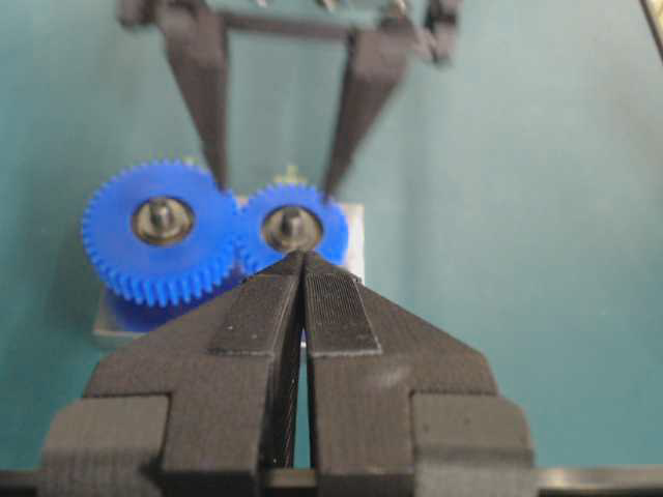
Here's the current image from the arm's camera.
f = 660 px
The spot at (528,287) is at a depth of 42.5 cm.
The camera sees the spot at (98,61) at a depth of 51.4 cm.
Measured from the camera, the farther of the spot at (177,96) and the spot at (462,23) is the spot at (462,23).
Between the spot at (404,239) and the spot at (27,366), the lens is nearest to the spot at (27,366).
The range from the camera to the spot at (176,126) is 48.1 cm.
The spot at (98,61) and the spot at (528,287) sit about 36.3 cm from each other.
